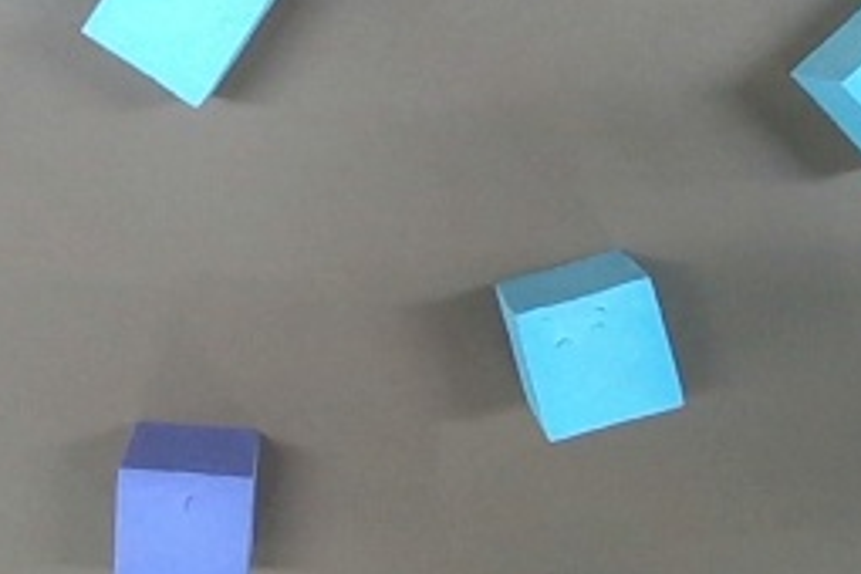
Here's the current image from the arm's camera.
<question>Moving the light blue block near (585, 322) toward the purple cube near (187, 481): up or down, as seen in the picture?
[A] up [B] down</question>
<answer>B</answer>
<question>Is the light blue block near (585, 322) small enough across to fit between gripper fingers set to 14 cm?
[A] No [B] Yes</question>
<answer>B</answer>
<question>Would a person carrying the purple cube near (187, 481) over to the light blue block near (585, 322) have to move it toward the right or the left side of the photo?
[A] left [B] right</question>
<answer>B</answer>
